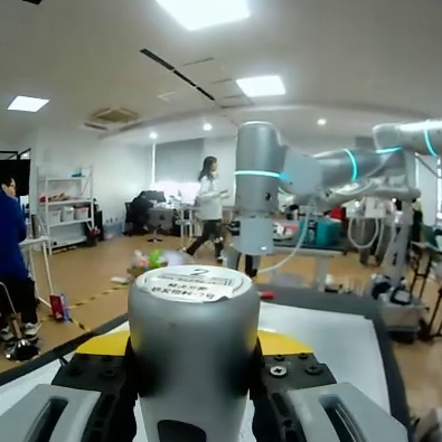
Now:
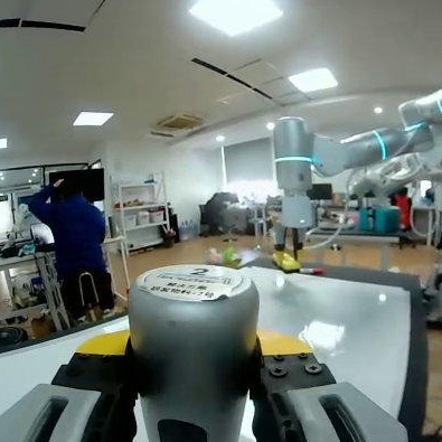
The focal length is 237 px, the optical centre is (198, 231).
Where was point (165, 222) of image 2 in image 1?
[89, 219]
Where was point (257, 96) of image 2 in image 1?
[200, 96]
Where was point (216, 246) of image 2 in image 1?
[141, 248]
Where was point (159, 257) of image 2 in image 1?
[83, 257]
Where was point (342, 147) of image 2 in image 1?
[315, 164]
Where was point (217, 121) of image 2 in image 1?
[153, 117]
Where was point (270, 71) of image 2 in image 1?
[219, 71]
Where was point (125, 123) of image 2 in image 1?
[60, 112]
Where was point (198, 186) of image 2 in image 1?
[126, 183]
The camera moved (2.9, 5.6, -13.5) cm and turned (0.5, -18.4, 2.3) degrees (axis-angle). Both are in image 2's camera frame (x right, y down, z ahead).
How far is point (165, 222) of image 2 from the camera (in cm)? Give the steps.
Match in image 1: (89, 219)
Lens distortion: too large to triangulate
Depth by eye ≈ 539.8 cm
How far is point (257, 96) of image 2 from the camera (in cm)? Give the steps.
Match in image 1: (200, 96)
Lens distortion: too large to triangulate
Depth by eye ≈ 329.7 cm
